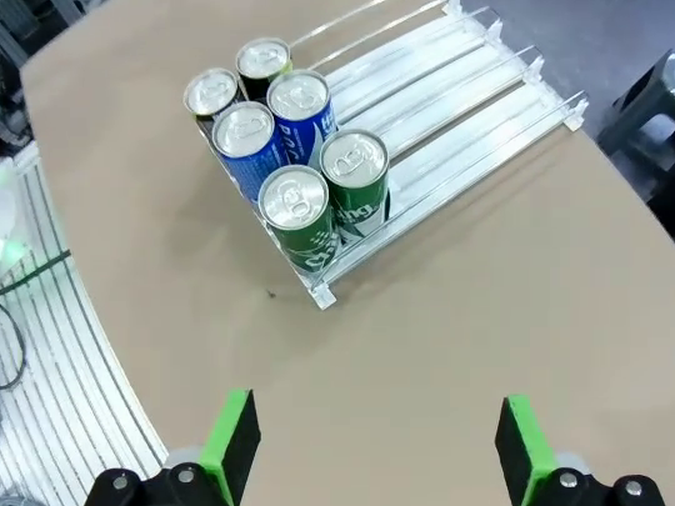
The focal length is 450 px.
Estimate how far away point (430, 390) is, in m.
0.42
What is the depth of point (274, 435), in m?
0.41
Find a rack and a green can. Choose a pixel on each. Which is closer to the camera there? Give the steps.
Rack: at (454, 101), depth ≈ 49.1 cm
Green can: at (296, 210), depth ≈ 31.8 cm
Depths: 31.8 < 49.1
Closer to the camera: green can
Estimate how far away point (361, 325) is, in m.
0.44
